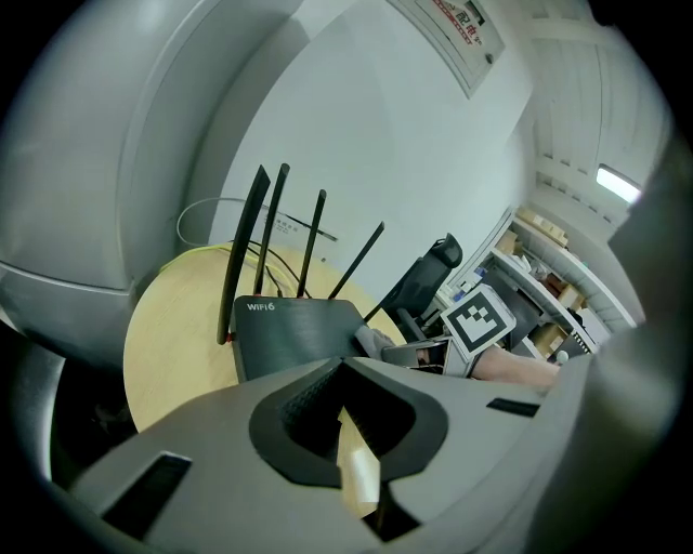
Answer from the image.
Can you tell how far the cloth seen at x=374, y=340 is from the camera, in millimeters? About 278 mm.
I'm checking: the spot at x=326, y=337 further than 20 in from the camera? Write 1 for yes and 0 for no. 0
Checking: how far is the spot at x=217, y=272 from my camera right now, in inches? I'd say 10.4 in.
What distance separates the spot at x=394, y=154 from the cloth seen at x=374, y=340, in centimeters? The distance is about 56.8 cm.
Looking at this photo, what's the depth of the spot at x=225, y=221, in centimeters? It's roughly 42.0 cm from the lens.
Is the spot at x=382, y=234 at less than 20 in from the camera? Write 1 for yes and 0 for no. 0
